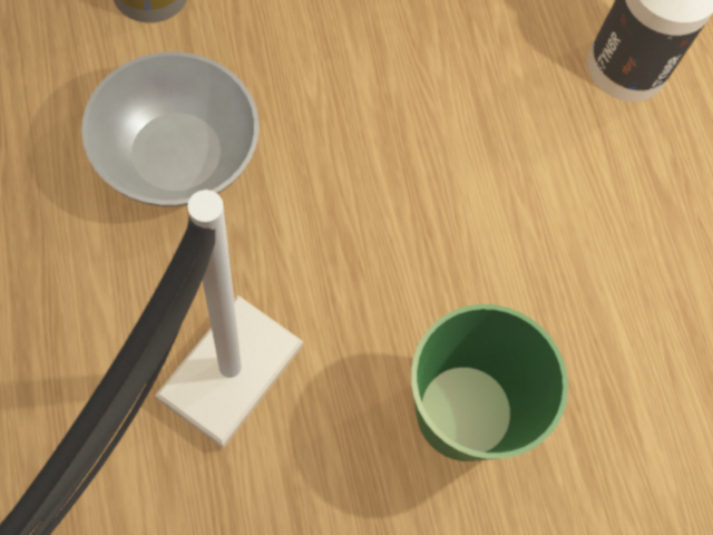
How much distance lies between the cup @ (487, 383) and the spot at (535, 406), point to point? Tell me briefly.
Approximately 5.0cm.
Judging from the image, how far is the spot at (442, 326) from the bowl @ (169, 128)? Tell me briefly.
It comes to 24.5cm.
Distance from camera to the bowl @ (169, 128): does it exceed 40cm? Reply YES or NO.
YES.
The cup @ (487, 383) is how far from the camera? Tell me briefly.
62.3cm or so.
Depth ordering question: the spot at (212, 221) in front of the spot at (195, 362) relative to the camera? Reply YES or NO.
YES.
The spot at (484, 415) is how far from the camera? Tell me briefly.
Somewhere near 61.6cm.
The spot at (207, 106) nearer to the lens than the spot at (442, 326)? Reply YES or NO.
NO.
How much distance separates the camera from the spot at (535, 406)? Tell me briefly.
Looks like 58.0cm.
